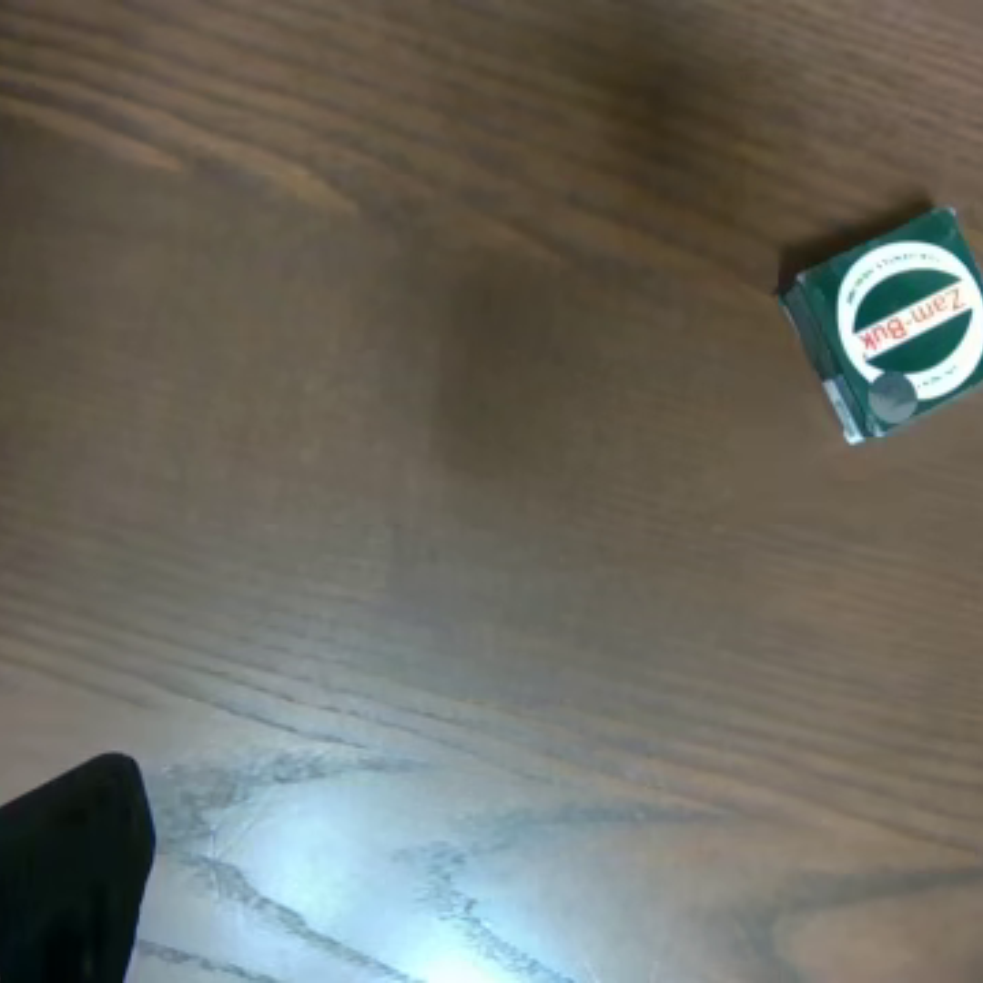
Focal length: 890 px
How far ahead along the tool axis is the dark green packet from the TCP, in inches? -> About 9.0 in, forward only.
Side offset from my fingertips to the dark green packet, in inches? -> Something like 4.4 in right.
